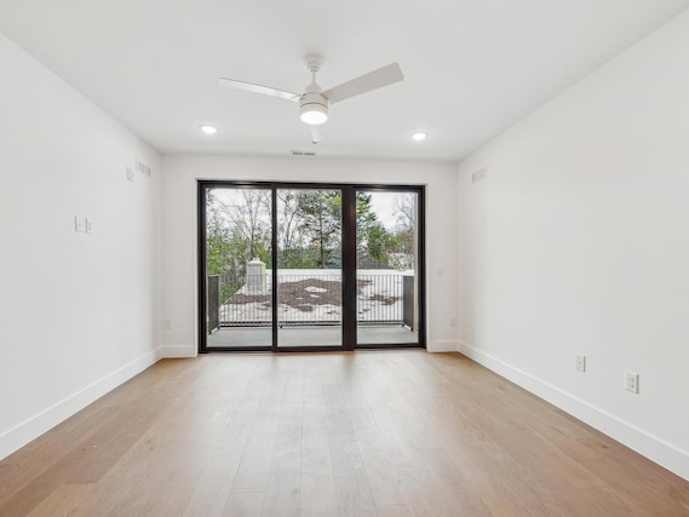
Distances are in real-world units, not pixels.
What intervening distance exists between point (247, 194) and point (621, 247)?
3770mm

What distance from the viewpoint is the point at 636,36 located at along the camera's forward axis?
2146mm

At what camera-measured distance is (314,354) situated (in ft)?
14.3

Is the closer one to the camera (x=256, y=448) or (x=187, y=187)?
(x=256, y=448)

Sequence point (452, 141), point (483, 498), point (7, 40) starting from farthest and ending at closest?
1. point (452, 141)
2. point (7, 40)
3. point (483, 498)

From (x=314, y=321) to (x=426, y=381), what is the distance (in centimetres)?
181

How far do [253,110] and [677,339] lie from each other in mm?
3268

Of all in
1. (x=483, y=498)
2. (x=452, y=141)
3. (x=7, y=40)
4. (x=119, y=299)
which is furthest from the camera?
(x=452, y=141)

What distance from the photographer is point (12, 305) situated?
2.04m

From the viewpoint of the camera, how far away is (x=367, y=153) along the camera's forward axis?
4240 mm

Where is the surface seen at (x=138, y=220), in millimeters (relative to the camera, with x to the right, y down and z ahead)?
(-2155, -392, 3613)

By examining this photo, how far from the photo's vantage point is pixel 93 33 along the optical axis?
1.99m

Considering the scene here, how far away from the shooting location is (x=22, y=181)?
211 centimetres

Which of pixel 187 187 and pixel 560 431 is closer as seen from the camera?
pixel 560 431

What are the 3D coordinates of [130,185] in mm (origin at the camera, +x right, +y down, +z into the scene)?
(-2139, -723, 3442)

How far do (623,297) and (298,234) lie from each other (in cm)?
327

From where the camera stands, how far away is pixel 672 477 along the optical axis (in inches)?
76.1

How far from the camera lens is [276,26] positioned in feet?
6.40

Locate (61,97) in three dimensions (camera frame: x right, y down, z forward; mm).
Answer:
(-2033, -1153, 2457)

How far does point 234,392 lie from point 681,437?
9.78 feet

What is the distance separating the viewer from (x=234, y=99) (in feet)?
9.20

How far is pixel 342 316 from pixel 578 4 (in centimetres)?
364

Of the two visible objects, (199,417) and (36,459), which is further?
(199,417)
